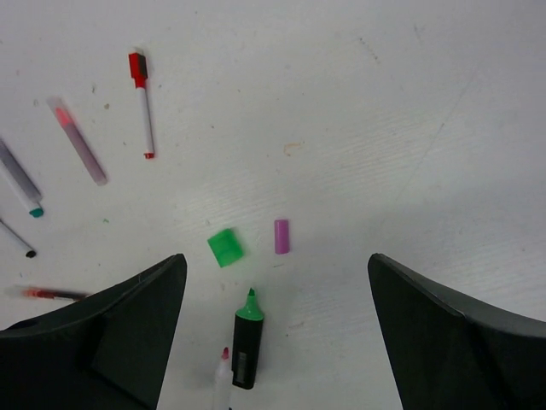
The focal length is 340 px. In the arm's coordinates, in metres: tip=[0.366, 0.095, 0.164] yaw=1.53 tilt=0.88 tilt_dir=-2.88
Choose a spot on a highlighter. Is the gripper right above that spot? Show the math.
Highlighter: at (246, 350)
Spot straight below the gripper: (337, 222)
Error right in the picture ≈ -0.081 m
Error up in the picture ≈ -0.122 m
Picture right, in the arm's axes = (cos(yaw), sin(yaw)) = (cos(1.53), sin(1.53)) = (0.041, 0.999)
Picture up, in the arm's axes = (-sin(yaw), cos(yaw)) = (-0.999, 0.041)
Move = error right × picture right + error up × picture up = -0.081 × (0.041, 0.999) + (-0.122) × (-0.999, 0.041) = (0.119, -0.086) m
Goal = tip + move = (0.366, 0.095) + (0.119, -0.086) = (0.485, 0.009) m
Distance to move = √(0.119² + (-0.086)²) = 0.147 m
Lined up (within 0.02 m)? 0.147 ≥ 0.02, so no
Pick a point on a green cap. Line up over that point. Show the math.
Green cap: at (224, 248)
Spot straight below the gripper: (337, 222)
Error right in the picture ≈ -0.104 m
Error up in the picture ≈ -0.027 m
Picture right, in the arm's axes = (cos(yaw), sin(yaw)) = (cos(1.53), sin(1.53)) = (0.041, 0.999)
Picture up, in the arm's axes = (-sin(yaw), cos(yaw)) = (-0.999, 0.041)
Move = error right × picture right + error up × picture up = -0.104 × (0.041, 0.999) + (-0.027) × (-0.999, 0.041) = (0.023, -0.105) m
Goal = tip + move = (0.366, 0.095) + (0.023, -0.105) = (0.389, -0.010) m
Distance to move = √(0.023² + (-0.105)²) = 0.107 m
Lined up before the move (within 0.02 m)? 0.107 ≥ 0.02, so no
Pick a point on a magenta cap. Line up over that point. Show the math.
Magenta cap: at (281, 236)
Spot straight below the gripper: (337, 222)
Error right in the picture ≈ -0.048 m
Error up in the picture ≈ -0.014 m
Picture right, in the arm's axes = (cos(yaw), sin(yaw)) = (cos(1.53), sin(1.53)) = (0.041, 0.999)
Picture up, in the arm's axes = (-sin(yaw), cos(yaw)) = (-0.999, 0.041)
Move = error right × picture right + error up × picture up = -0.048 × (0.041, 0.999) + (-0.014) × (-0.999, 0.041) = (0.012, -0.049) m
Goal = tip + move = (0.366, 0.095) + (0.012, -0.049) = (0.378, 0.046) m
Distance to move = √(0.012² + (-0.049)²) = 0.050 m
Lined up before the move (within 0.02 m)? 0.050 ≥ 0.02, so no
